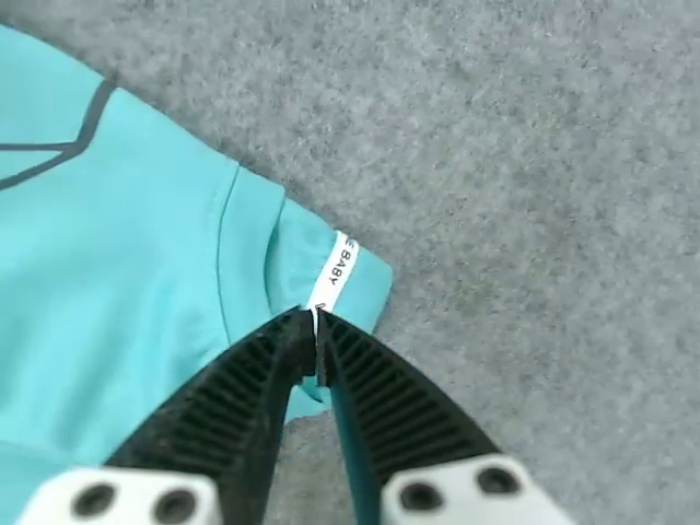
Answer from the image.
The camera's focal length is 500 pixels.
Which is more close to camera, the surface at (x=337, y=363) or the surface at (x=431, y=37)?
The surface at (x=337, y=363)

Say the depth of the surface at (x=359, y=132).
7.7 inches

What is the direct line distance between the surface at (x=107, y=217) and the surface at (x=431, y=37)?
5.5 inches

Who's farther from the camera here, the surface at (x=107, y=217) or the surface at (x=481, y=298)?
The surface at (x=481, y=298)

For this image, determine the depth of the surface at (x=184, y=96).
7.0 inches

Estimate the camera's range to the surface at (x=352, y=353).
4.4 inches

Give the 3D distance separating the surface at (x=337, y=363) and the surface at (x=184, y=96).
4.8 inches

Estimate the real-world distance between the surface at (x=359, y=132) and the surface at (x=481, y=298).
3.6 inches

